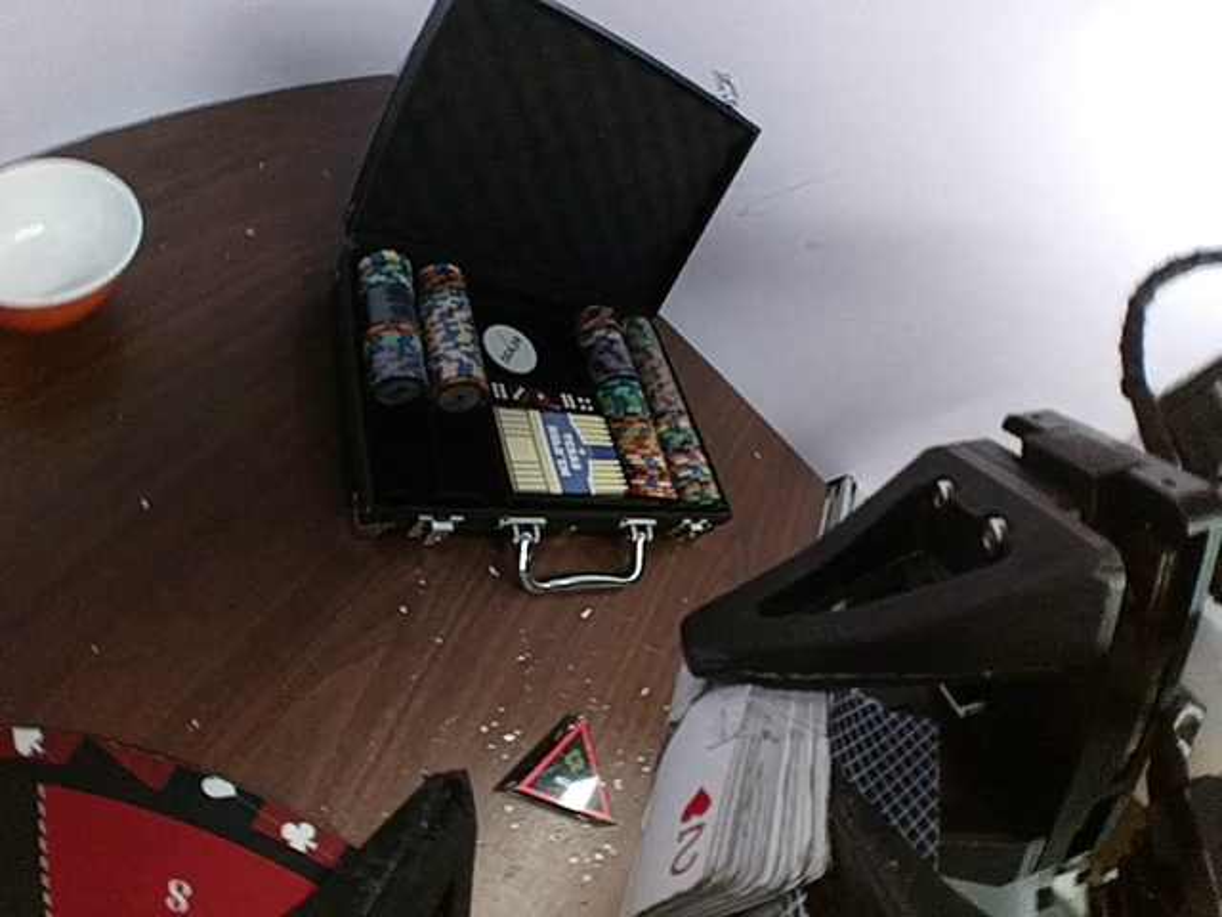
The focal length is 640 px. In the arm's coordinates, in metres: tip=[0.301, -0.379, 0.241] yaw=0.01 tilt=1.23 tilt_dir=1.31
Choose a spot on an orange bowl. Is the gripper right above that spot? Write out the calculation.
Orange bowl: at (96, 237)
Where the gripper would land: (635, 805)
Offset right in the picture ≈ -0.248 m
Offset up in the picture ≈ 0.251 m
Picture right, in the arm's axes = (cos(yaw), sin(yaw)) = (cos(0.01), sin(0.01)) = (1.000, 0.010)
Picture up, in the arm's axes = (-sin(yaw), cos(yaw)) = (-0.010, 1.000)
Move = offset right * picture right + offset up * picture up = -0.248 * (1.000, 0.010) + 0.251 * (-0.010, 1.000) = (-0.251, 0.249) m
Goal = tip + move = (0.301, -0.379) + (-0.251, 0.249) = (0.050, -0.130) m
Distance to move = sqrt((-0.251)^2 + 0.249^2) = 0.354 m
Lined up (within 0.02 m)? 0.354 >= 0.02, so no
